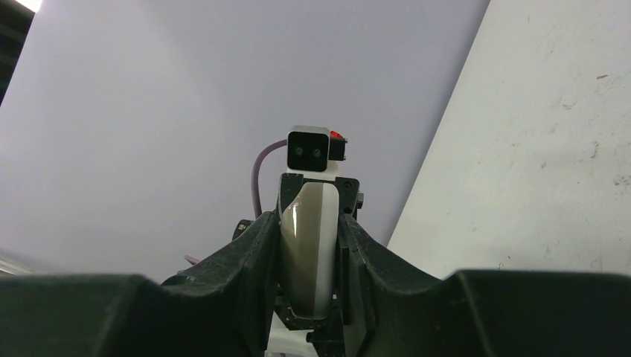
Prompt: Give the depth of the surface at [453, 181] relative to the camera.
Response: roughly 576mm

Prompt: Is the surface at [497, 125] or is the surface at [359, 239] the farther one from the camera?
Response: the surface at [497, 125]

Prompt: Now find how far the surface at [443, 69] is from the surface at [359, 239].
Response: roughly 764mm

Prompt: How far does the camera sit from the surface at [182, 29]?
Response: roughly 701mm

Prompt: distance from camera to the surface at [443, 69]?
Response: roughly 755mm

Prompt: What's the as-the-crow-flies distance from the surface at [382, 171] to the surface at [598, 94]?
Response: roughly 444mm

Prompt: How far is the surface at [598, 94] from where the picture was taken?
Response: roughly 346mm

